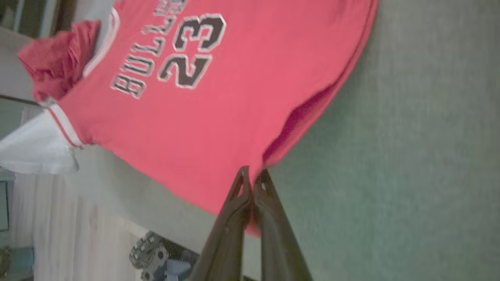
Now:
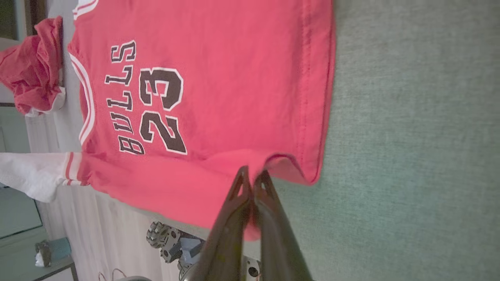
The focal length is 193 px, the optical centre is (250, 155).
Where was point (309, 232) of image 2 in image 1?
[346, 249]
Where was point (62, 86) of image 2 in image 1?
hidden
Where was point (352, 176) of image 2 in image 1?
[398, 191]
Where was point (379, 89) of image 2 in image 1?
[428, 110]
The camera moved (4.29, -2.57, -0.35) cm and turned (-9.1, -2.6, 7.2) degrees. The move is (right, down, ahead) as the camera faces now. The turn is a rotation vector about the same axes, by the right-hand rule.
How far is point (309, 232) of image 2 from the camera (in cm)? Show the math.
Match in image 1: (346, 249)
Lens distortion: small
Without the rotation = (346, 249) rotated by (9.1, 2.6, -7.2) degrees = (360, 203)
Shift in x = 360 − 309 = 51 px
Pixels from centre = 360 − 250 = 110 px
Depth = (focal length × move right − pixels from centre × move ahead) / shift = (193 × 4.29 − 110 × (-0.35)) / 51 = (827.97 − (-38.5)) / 51 = 866.47 / 51 = 17.0 cm
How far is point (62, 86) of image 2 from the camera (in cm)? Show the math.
Match in image 1: hidden, so can't triangulate
Depth ≈ 39.7 cm
